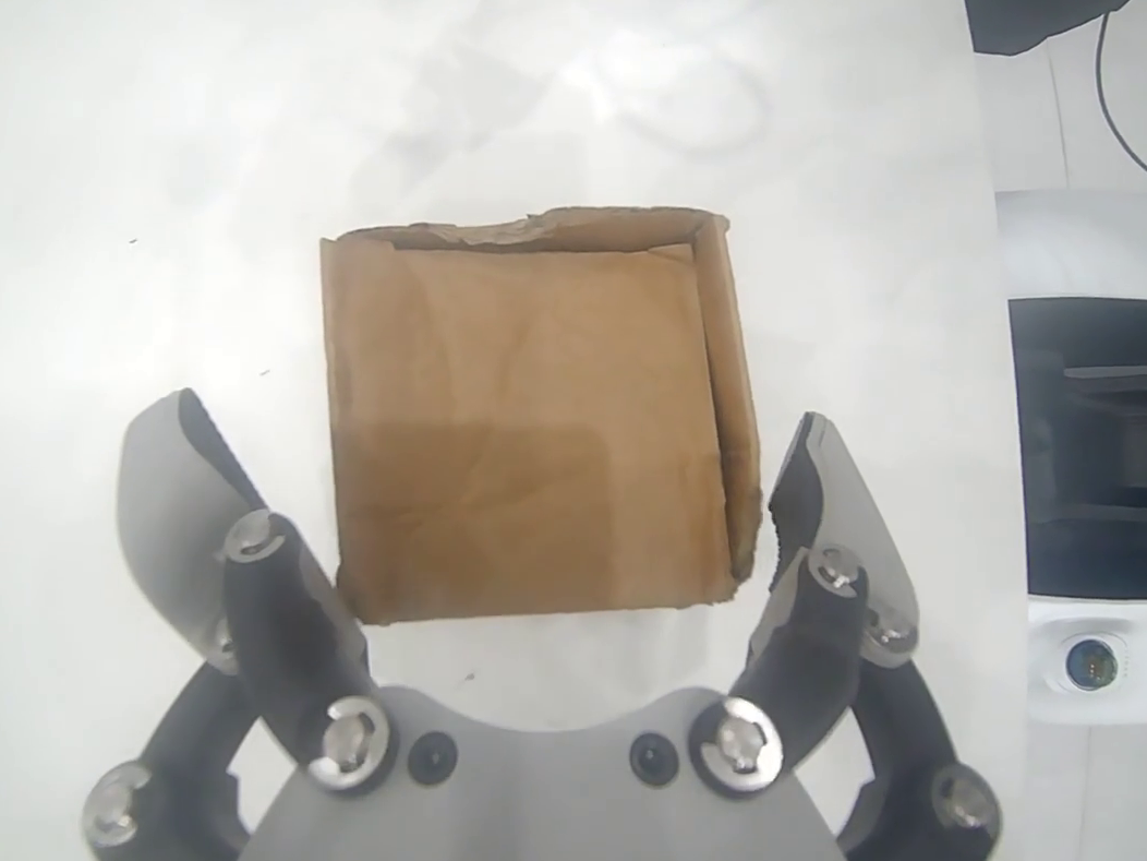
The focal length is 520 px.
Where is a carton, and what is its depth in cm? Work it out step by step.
Location: (526, 410)
Edges: (330, 425), (751, 401)
Apparent size = sqrt((751 - 330)^2 + (425 - 401)^2) = 422 px
Actual size: about 8.6 cm
Distance from the camera = focal length * actual size / apparent size = 520 * 8.6 / 422 = 10.6 cm
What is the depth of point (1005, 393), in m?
0.187
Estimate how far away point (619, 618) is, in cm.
17.8
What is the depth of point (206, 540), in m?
0.076
